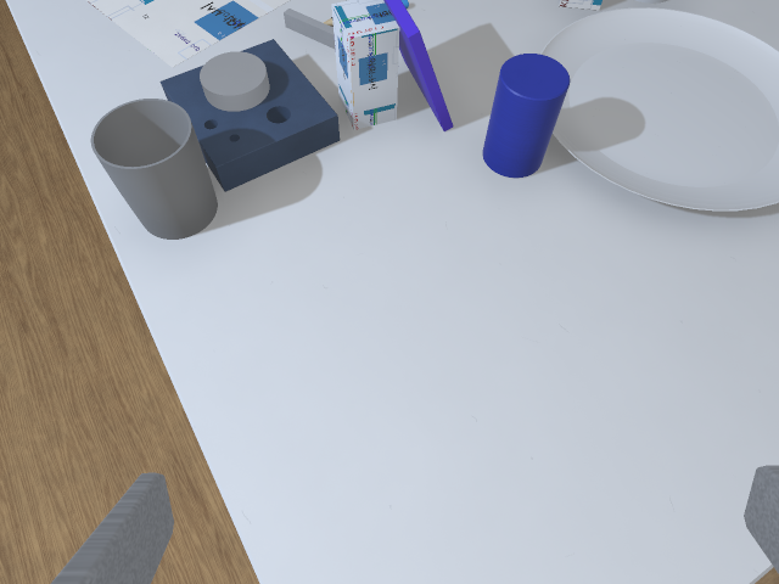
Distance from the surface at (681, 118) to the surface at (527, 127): 16.5 centimeters
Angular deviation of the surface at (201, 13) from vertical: 90°
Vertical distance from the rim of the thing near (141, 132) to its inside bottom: 7.1 centimeters
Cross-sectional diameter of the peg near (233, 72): 5.0 centimeters
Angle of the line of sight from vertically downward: 30°
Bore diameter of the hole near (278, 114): 1.8 centimeters
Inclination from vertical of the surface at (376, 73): 0°
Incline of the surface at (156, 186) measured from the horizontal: 89°
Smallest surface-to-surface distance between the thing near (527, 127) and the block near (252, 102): 11.4 centimeters
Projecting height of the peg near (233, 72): 1.5 centimeters
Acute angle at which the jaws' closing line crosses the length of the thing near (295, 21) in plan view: 34°
